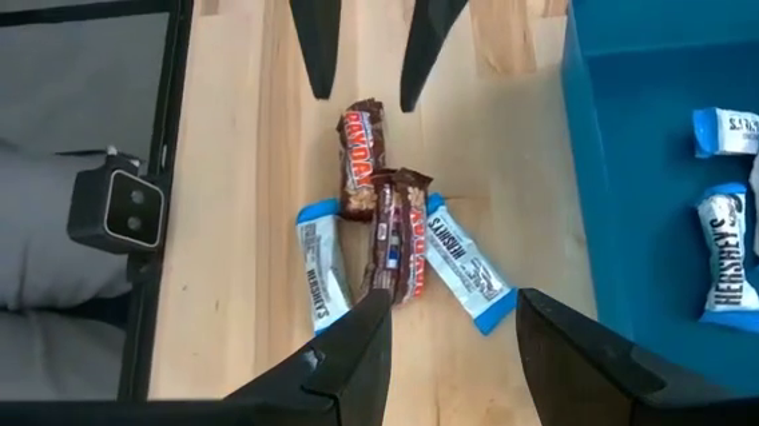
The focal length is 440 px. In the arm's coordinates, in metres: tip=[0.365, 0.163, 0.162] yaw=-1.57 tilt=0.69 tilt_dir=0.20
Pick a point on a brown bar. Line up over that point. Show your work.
Brown bar: pixel (394, 234)
Where the gripper would land: (485, 352)
Gap right in the image: about -0.049 m
Gap up in the image: about 0.064 m
Image right, in the arm's axes = (cos(yaw), sin(yaw)) = (cos(-1.57), sin(-1.57)) = (0.001, -1.000)
Image up, in the arm's axes = (-sin(yaw), cos(yaw)) = (1.000, 0.001)
Move = gap right * image right + gap up * image up = -0.049 * (0.001, -1.000) + 0.064 * (1.000, 0.001) = (0.064, 0.049) m
New position = tip + move = (0.365, 0.163) + (0.064, 0.049) = (0.429, 0.212) m
Length of the move = sqrt(0.064^2 + 0.049^2) = 0.081 m
Already lined up (within 0.02 m)? 0.081 >= 0.02, so no
